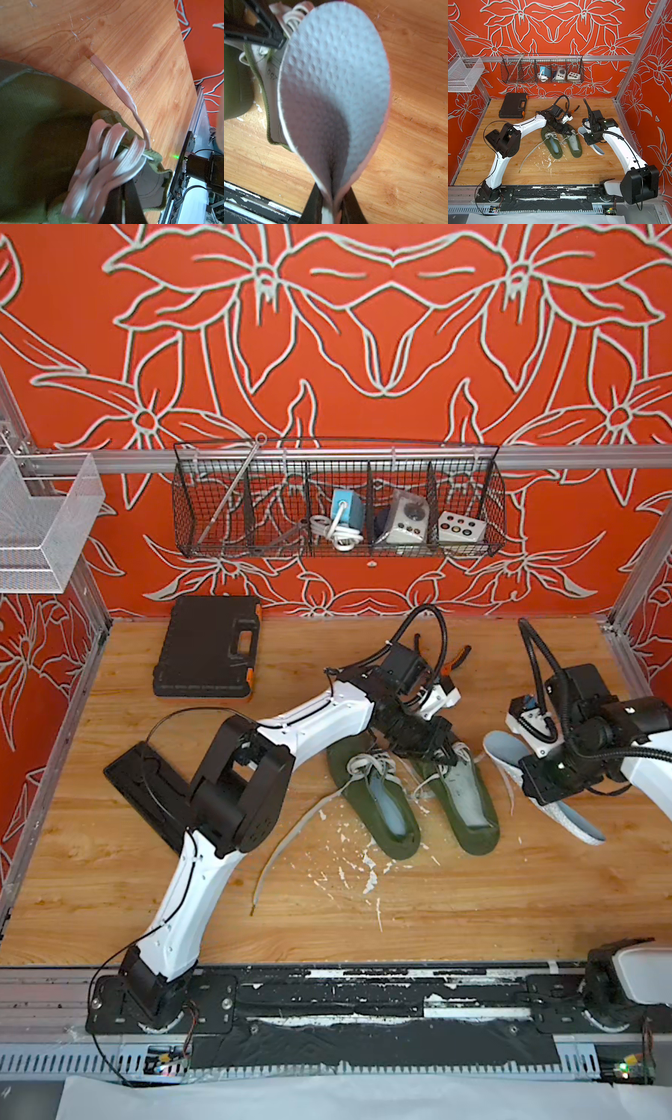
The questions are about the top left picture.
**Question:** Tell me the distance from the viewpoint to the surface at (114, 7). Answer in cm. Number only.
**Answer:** 18.5

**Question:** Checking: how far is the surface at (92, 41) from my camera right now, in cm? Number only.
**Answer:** 16.5

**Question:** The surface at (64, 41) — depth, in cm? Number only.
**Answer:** 14.3

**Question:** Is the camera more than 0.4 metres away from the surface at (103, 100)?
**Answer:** nope

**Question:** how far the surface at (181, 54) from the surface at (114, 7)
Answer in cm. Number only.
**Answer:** 26.0

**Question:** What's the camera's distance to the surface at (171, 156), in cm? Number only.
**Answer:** 32.9

